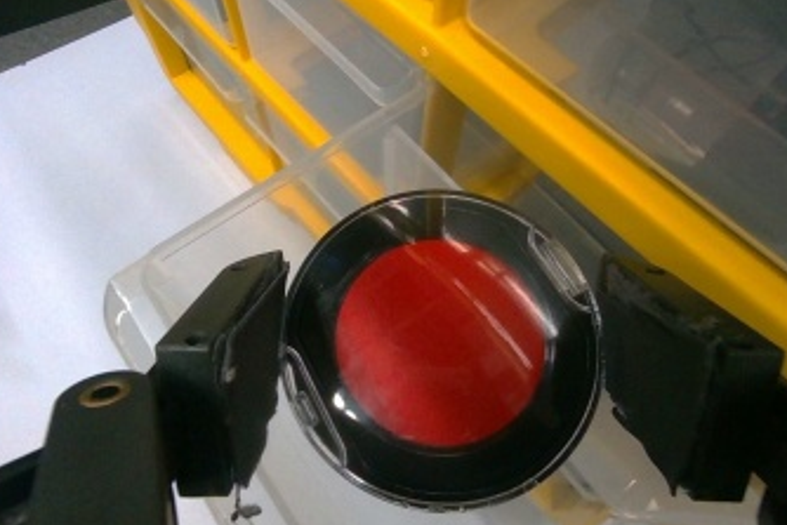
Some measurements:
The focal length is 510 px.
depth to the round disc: 3.2 in
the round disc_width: 1.9 in
